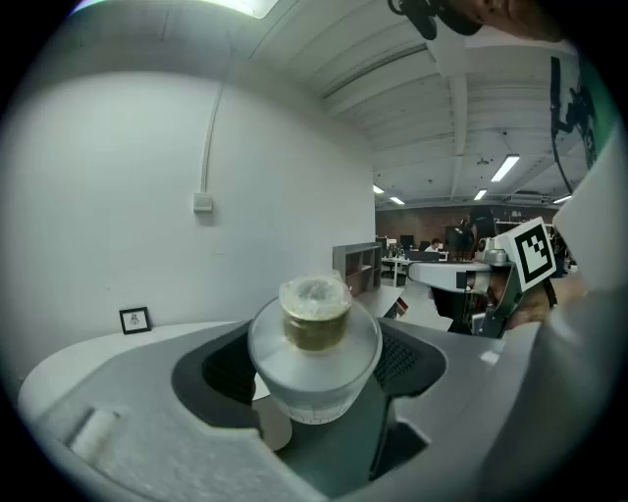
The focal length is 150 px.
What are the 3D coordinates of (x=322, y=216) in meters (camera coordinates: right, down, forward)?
(0.066, -0.284, 1.246)

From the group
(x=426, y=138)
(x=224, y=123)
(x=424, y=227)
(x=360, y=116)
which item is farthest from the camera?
(x=424, y=227)

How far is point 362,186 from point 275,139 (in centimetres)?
123.1

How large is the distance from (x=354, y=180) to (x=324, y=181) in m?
0.562

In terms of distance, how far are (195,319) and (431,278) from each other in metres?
0.959

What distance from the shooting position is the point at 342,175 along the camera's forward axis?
1440 millimetres

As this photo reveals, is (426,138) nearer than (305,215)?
No

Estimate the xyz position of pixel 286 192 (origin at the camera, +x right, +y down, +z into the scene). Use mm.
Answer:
(-198, -394, 979)

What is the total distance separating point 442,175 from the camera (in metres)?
2.919

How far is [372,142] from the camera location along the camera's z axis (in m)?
2.039

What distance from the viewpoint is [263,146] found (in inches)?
32.49

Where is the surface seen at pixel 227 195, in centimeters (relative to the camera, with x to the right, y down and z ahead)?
(-47.6, -29.3, 71.3)

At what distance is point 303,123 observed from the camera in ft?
3.393

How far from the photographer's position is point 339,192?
139.9 cm

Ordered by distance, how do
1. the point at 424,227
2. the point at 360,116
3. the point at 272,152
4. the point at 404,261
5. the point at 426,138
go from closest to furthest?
the point at 272,152, the point at 360,116, the point at 426,138, the point at 404,261, the point at 424,227

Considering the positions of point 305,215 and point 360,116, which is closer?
point 305,215

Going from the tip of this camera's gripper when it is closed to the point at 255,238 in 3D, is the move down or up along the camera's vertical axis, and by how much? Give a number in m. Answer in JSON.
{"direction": "up", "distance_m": 0.116}

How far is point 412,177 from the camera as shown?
11.027ft

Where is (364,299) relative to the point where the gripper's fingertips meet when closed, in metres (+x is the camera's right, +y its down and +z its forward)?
(0.554, 0.516, 1.462)

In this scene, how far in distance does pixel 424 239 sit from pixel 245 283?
6.519 meters

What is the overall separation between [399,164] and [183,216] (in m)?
3.646

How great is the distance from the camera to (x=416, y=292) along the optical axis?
10.356 feet

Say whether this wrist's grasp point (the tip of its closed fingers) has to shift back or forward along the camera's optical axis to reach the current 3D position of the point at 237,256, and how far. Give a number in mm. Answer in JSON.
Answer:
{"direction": "forward", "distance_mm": 670}

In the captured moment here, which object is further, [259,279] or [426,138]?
[426,138]

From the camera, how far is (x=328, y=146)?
1.262 m

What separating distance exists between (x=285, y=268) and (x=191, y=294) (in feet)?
1.931

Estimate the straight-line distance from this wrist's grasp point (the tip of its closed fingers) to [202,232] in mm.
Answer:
795
